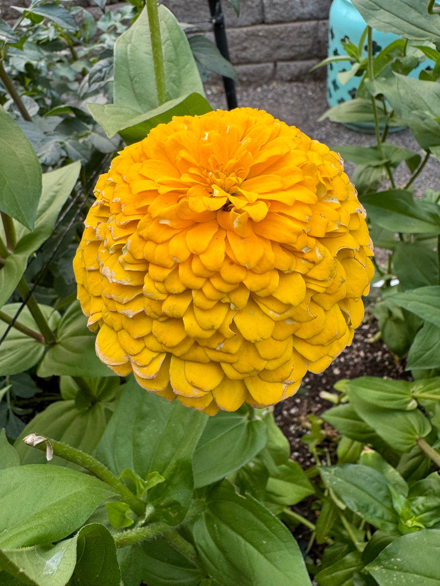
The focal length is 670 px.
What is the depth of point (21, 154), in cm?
28.1
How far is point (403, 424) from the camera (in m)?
0.371
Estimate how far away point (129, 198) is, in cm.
24.4
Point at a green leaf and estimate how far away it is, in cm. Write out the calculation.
Position in the image: (154, 446)
Opposite edges: (126, 384), (184, 514)
Apparent size = √((184 - 126)² + (514 - 384)²) = 142 px
Physical size ≈ 6.5 cm
Depth = focal length × physical size / apparent size = 670 × 6.5 / 142 = 30.7 cm
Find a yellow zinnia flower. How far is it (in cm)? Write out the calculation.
Position in the image: (224, 260)
Opposite edges: (153, 391), (294, 129)
Apparent size = √((294 - 153)² + (391 - 129)²) = 298 px
Physical size ≈ 10.8 cm
Depth = focal length × physical size / apparent size = 670 × 10.8 / 298 = 24.3 cm
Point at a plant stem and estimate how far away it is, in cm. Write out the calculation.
Position in the image: (94, 470)
Opposite edges: (31, 434), (167, 525)
Apparent size = √((167 - 31)² + (525 - 434)²) = 164 px
Physical size ≈ 6.1 cm
Depth = focal length × physical size / apparent size = 670 × 6.1 / 164 = 24.9 cm
